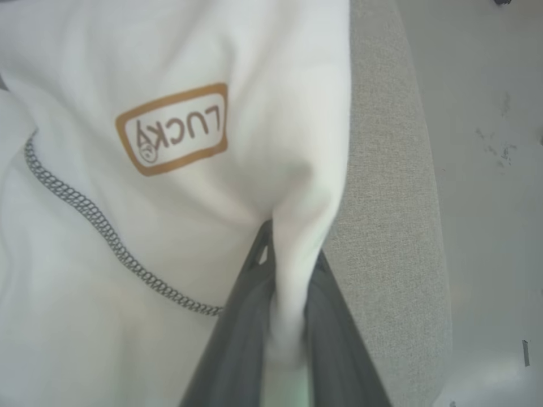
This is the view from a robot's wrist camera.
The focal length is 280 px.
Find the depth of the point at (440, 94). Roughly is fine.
The point at (440, 94) appears at a camera distance of 80 cm.
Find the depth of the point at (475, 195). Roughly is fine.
The point at (475, 195) appears at a camera distance of 77 cm.
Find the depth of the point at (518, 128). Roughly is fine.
The point at (518, 128) appears at a camera distance of 88 cm.
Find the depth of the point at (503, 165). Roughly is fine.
The point at (503, 165) appears at a camera distance of 83 cm.
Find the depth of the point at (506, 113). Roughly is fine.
The point at (506, 113) appears at a camera distance of 87 cm.
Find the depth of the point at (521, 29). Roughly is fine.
The point at (521, 29) appears at a camera distance of 98 cm.
